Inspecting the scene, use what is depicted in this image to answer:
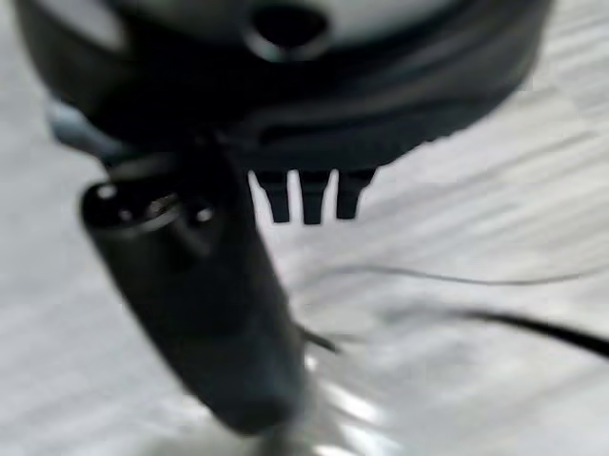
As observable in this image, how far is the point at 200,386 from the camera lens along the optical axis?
0.083m

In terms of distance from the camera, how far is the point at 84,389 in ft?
1.979

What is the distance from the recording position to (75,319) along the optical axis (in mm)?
624

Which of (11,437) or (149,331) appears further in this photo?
(11,437)

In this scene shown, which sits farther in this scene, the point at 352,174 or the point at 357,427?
the point at 357,427

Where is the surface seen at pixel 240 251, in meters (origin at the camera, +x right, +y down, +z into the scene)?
(-0.016, 0.003, 0.073)

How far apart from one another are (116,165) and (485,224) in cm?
67.5

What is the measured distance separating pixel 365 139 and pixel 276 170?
0.089 ft

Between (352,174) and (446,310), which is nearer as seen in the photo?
(352,174)

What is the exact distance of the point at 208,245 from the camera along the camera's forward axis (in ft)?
0.215

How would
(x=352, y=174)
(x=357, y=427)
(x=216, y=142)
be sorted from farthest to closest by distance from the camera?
(x=357, y=427)
(x=352, y=174)
(x=216, y=142)

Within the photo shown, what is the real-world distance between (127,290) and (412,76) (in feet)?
0.237

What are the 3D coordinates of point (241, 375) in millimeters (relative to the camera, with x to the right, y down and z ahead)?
(-19, 42, 88)

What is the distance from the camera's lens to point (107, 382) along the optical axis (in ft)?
1.962

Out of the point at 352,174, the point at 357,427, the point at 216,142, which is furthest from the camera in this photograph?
the point at 357,427

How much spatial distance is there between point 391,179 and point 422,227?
12.0 cm

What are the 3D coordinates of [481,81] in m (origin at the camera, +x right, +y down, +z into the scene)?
(0.032, -0.028, 0.051)

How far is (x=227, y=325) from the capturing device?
0.249 ft

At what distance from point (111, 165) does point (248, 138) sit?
3.0 centimetres

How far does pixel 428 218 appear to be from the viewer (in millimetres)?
595

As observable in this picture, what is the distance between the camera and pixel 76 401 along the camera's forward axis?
0.603m

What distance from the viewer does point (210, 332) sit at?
7.4 cm

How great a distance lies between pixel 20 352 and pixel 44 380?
8.9cm
